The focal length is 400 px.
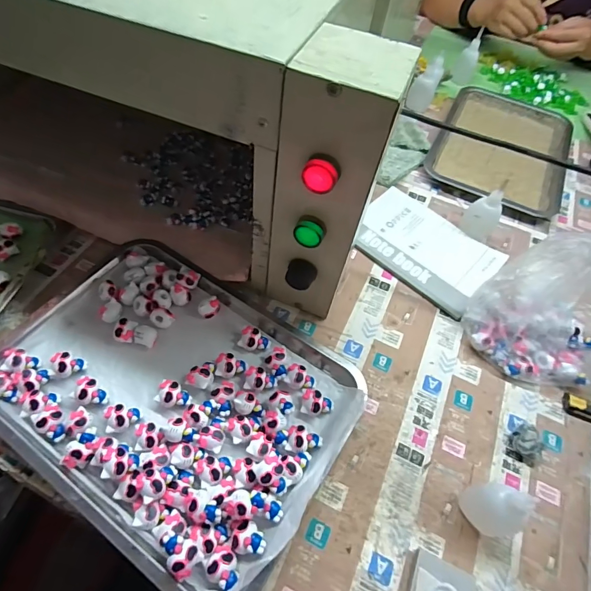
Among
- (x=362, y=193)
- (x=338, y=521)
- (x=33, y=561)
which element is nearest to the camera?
(x=362, y=193)

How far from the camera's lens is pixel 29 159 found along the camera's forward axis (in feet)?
1.772

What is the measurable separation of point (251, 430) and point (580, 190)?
2.148ft

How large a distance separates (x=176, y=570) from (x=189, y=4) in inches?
17.20

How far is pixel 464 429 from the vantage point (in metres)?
0.436

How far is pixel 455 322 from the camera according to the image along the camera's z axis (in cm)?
50.6

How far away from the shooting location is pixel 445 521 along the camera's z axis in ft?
1.258

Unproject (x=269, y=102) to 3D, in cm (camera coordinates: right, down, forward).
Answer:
(-2.0, -14.2, 29.3)

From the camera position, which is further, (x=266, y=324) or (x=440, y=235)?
(x=440, y=235)

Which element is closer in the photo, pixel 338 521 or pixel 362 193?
pixel 362 193

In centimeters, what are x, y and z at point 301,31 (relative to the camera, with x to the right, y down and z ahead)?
(0.4, -19.6, 29.5)

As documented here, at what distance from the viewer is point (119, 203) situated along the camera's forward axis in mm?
532

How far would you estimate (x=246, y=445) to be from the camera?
0.378m

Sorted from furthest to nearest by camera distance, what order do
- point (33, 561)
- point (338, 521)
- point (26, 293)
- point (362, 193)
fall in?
1. point (33, 561)
2. point (26, 293)
3. point (338, 521)
4. point (362, 193)

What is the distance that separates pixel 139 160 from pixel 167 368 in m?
0.337

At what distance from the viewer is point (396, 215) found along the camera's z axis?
0.590 m

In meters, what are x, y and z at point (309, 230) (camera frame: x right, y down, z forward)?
(0.013, -0.060, 0.365)

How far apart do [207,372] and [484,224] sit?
425mm

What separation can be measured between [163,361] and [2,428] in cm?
15.5

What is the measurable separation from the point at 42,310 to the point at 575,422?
1.963 feet

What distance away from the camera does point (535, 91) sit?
79.3 cm

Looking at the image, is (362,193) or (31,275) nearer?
(362,193)

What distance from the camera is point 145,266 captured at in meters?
0.479
